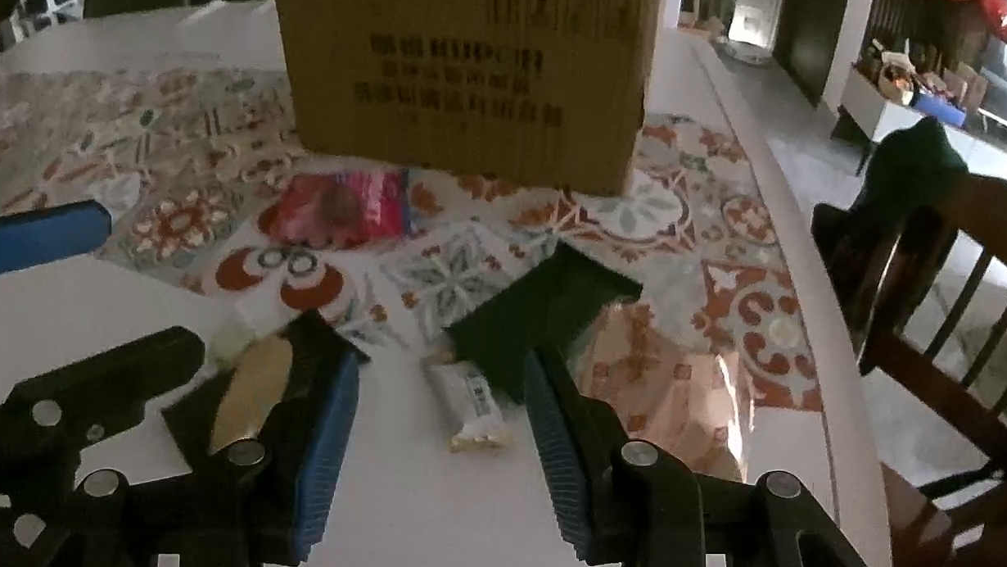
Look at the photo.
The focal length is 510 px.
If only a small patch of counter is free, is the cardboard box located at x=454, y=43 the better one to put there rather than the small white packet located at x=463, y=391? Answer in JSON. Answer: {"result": "no"}
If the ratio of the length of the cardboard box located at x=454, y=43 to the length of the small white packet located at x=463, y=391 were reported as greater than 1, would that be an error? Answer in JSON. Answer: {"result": "no"}
